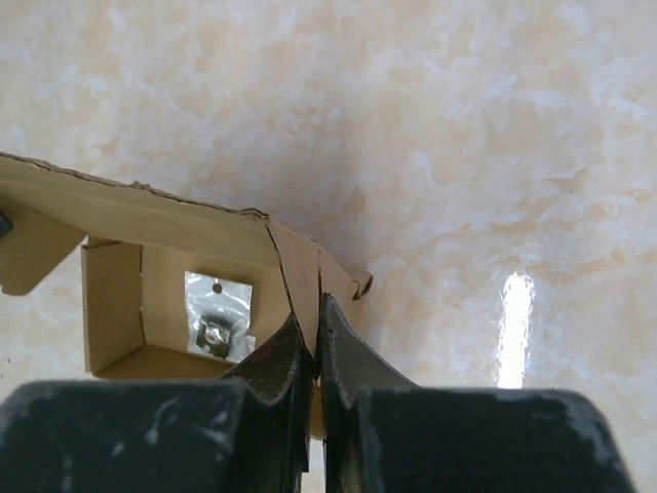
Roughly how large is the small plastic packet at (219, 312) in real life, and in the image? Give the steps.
True span ≈ 6.1 cm
Endpoints: (218, 278), (222, 360)
Span in pixels = √((222 - 218)² + (360 - 278)²) = 82 px
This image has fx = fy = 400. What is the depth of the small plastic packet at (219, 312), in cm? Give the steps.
Distance = focal length · true span / span in pixels = 400 · 6.1 / 82 = 29.8 cm
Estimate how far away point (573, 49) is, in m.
0.261
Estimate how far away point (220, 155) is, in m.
0.312
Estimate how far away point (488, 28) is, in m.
0.273
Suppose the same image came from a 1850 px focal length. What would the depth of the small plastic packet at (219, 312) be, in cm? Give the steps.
Distance = focal length · true span / span in pixels = 1850 · 6.1 / 82 = 137.6 cm
